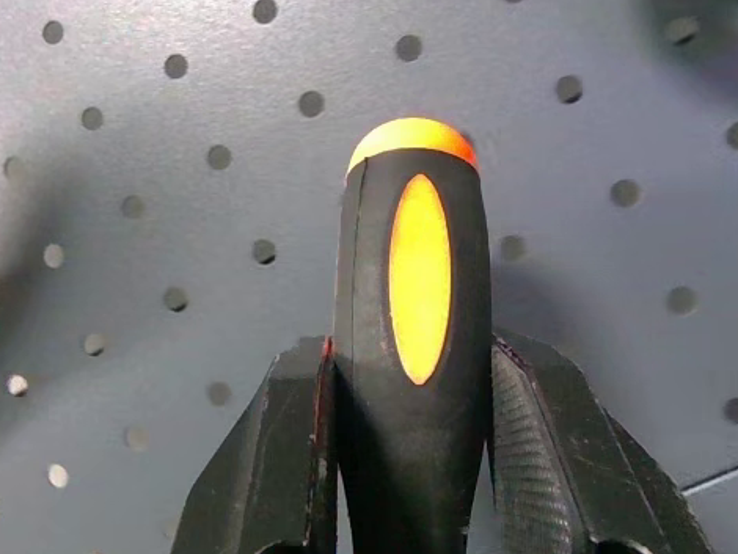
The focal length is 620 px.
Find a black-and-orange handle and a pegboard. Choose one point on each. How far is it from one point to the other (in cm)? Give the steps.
Black-and-orange handle: pixel (410, 333), depth ≈ 8.5 cm
Pegboard: pixel (107, 115), depth ≈ 16.4 cm
Gap in the image plane ≈ 9.1 cm
Depth gap = 16.4 − 8.5 = 7.9 cm
Distance = √(gap in the image plane² + depth gap²) = √(9.1² + 7.9²) = 12.1 cm
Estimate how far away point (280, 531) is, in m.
0.061
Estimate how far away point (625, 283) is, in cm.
13.7
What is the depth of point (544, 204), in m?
0.140
